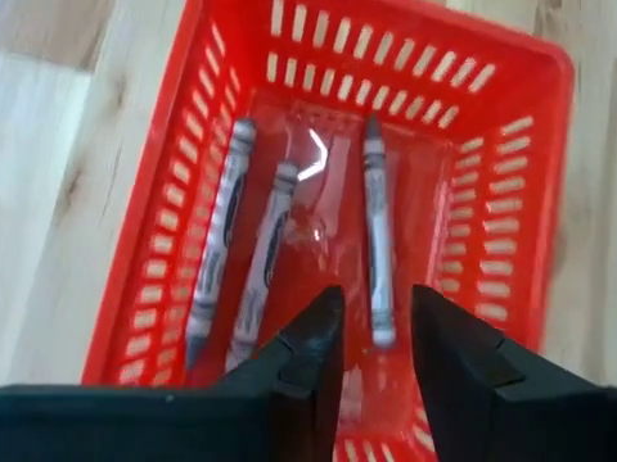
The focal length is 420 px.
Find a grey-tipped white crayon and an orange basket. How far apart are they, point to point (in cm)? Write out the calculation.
Grey-tipped white crayon: at (230, 186), depth ≈ 15.1 cm
Orange basket: at (462, 82), depth ≈ 14.4 cm
Gap in the image plane ≈ 8.9 cm
Depth gap = 15.1 − 14.4 = 0.7 cm
Distance = √(gap in the image plane² + depth gap²) = √(8.9² + 0.7²) = 8.9 cm
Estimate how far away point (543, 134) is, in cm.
12.9
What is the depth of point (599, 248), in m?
0.190
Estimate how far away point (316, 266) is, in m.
0.163
